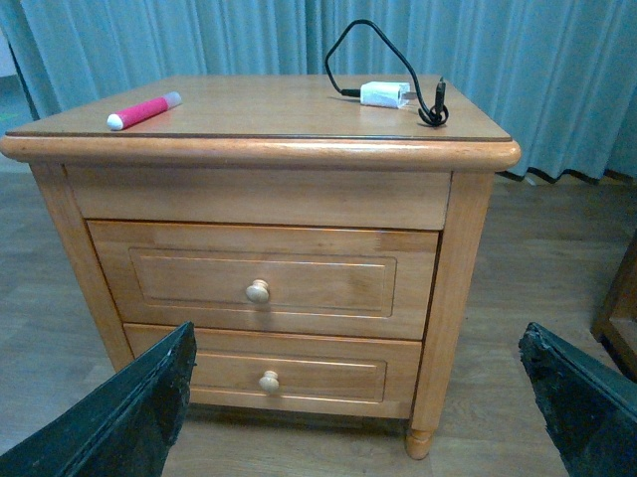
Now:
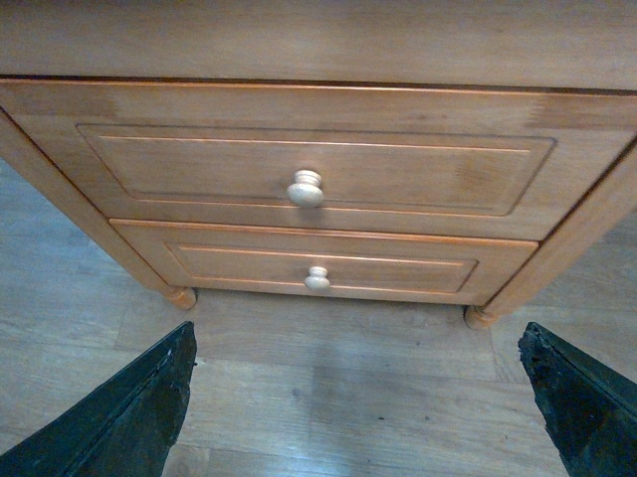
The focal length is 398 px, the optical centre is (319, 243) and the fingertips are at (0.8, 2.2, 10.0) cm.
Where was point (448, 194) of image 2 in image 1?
[348, 298]
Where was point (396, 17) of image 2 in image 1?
[298, 193]
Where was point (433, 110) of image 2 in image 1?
[325, 241]
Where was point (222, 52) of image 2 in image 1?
[216, 208]
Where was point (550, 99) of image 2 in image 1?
[382, 234]
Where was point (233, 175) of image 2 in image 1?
[214, 284]
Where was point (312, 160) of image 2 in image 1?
[262, 273]
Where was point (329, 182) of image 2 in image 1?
[274, 290]
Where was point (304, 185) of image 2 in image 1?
[256, 286]
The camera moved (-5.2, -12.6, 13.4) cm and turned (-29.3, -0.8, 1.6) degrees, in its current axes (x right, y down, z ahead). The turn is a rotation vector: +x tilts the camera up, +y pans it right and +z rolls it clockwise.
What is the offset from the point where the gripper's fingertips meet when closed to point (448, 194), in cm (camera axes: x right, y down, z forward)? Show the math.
In image 1: (348, 298)
Lens distortion: small
Corrected for the turn = (348, 298) rotated by (29.3, 0.8, -1.6) degrees = (354, 86)
Parallax in y = 86 - 194 = -108 px
Pixels from centre = 86 - 243 = -157 px
Depth = (focal length * move down - pixels from centre * move ahead) / parallax = (398 * (-12.6) - (-157) * 13.4) / (-108) = (-5014.8 - (-2103.8)) / (-108) = -2911 / (-108) = 27.0 cm
Right of the camera = (x - centre x) * depth / focal length = (448 - 319) * 27.0 / 398 = 8.8 cm
Down from the camera = (y - centre y) * depth / focal length = (194 - 243) * 27.0 / 398 = -3.3 cm
From the fingertips = (right, down, depth) - fingertips = (8.8, -3.3, 27.0) - (0.8, 2.2, 10.0) = (8.0, -5.5, 17.0) cm
Between the fingers? no
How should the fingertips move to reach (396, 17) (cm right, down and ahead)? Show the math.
In image 1: (298, 193)
Lens distortion: small
Corrected for the turn = (298, 193) rotated by (29.3, 0.8, -1.6) degrees = (294, -50)
Parallax in x = 294 - 396 = -102 px
Pixels from centre = 294 - 319 = -25 px
Depth = (focal length * move right - pixels from centre * move ahead) / parallax = (398 * (-5.2) - (-25) * 13.4) / (-102) = (-2069.6 - (-335)) / (-102) = -1734.6 / (-102) = 17.0 cm
Right of the camera = (x - centre x) * depth / focal length = (396 - 319) * 17.0 / 398 = 3.3 cm
Down from the camera = (y - centre y) * depth / focal length = (17 - 243) * 17.0 / 398 = -9.7 cm
From the fingertips = (right, down, depth) - fingertips = (3.3, -9.7, 17.0) - (0.8, 2.2, 10.0) = (2.5, -11.9, 7.0) cm
Between the fingers? no
